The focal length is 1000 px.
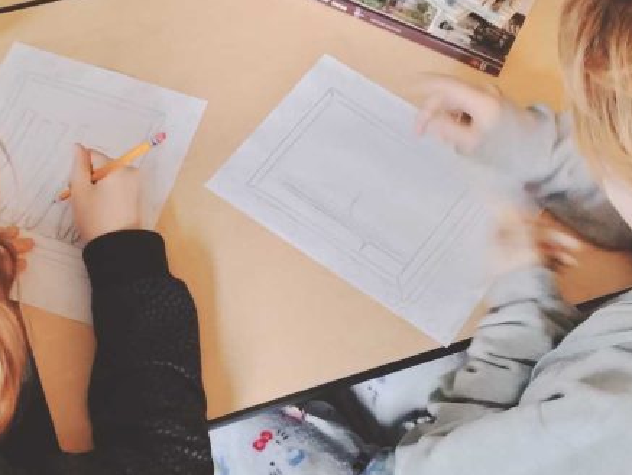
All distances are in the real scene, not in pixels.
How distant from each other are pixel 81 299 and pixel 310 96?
12.8 inches

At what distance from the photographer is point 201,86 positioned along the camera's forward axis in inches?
41.3

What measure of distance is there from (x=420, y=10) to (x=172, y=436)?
55cm

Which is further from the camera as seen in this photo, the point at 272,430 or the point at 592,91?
the point at 272,430

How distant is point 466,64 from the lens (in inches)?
44.1

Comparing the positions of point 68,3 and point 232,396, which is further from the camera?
point 68,3

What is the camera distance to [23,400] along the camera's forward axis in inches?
37.2

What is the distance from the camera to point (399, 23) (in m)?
1.11

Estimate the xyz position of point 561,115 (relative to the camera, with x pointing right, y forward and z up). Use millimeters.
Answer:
(257, 1085, 129)

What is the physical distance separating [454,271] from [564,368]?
0.46 feet

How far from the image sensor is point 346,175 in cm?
101

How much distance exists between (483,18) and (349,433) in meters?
0.48

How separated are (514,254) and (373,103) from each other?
0.70 ft

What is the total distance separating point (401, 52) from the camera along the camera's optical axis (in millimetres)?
1110

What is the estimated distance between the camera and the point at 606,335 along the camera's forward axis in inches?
35.6

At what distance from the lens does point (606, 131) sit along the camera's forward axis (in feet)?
2.79

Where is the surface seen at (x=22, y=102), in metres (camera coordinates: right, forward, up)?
(-0.30, 1.01, 0.14)

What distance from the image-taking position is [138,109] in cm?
103

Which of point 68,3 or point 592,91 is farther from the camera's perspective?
point 68,3

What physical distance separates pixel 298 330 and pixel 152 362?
0.15 m

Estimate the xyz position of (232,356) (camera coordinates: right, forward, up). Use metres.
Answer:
(-0.08, 0.93, -0.11)
